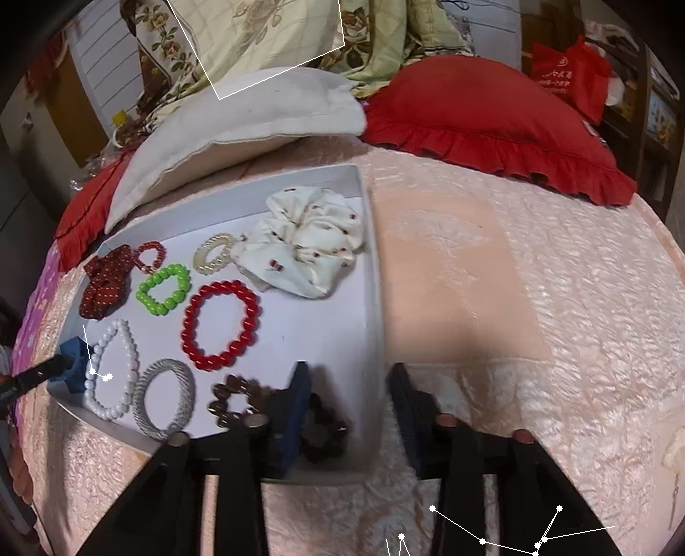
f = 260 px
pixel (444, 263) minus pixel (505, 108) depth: -24mm.
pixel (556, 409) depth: 99mm.
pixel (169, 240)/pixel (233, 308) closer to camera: Pixel (233, 308).
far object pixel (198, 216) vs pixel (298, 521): Pixel (198, 216).
